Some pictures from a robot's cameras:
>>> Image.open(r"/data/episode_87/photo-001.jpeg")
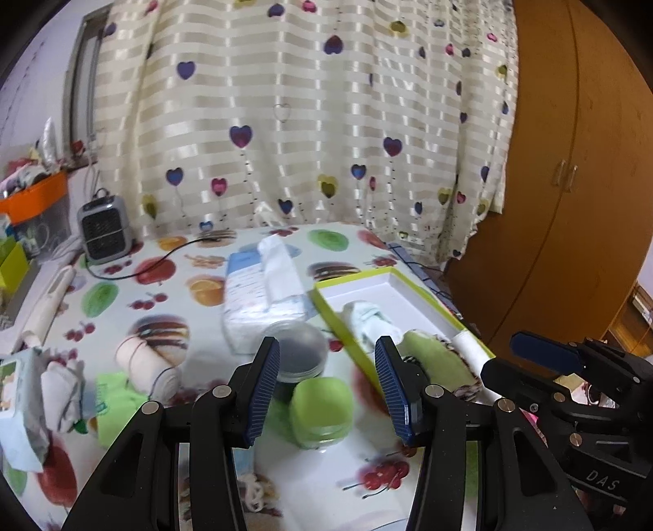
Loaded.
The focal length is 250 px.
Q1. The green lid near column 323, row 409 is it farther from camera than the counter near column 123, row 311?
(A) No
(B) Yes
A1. A

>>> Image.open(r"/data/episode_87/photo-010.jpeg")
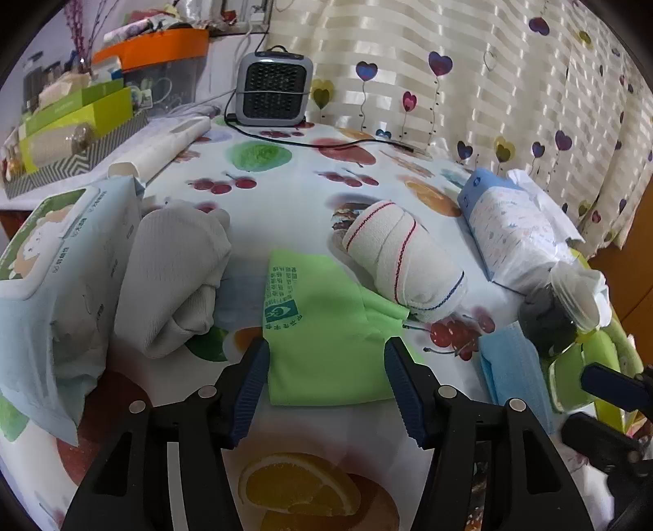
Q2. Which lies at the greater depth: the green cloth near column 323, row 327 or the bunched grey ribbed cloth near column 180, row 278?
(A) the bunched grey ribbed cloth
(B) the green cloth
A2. B

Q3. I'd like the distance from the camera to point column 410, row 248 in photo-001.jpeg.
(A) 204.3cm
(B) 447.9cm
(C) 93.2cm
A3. C

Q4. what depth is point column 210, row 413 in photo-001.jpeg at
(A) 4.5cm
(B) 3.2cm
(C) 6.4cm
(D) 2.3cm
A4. C

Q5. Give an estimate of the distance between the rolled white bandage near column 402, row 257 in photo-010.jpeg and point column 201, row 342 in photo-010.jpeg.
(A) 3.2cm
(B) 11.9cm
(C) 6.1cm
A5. B

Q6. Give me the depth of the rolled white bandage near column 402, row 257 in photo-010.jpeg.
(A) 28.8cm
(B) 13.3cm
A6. B

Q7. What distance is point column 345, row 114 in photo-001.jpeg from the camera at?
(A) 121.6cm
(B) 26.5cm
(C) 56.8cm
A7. C

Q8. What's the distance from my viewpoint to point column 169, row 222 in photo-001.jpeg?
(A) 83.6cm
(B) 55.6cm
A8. B

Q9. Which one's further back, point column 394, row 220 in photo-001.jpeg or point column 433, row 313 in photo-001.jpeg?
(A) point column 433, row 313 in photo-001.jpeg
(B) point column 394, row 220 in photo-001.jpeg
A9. B

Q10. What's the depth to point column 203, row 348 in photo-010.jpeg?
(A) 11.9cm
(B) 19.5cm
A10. A

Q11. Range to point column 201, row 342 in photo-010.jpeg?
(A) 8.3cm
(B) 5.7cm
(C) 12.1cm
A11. C

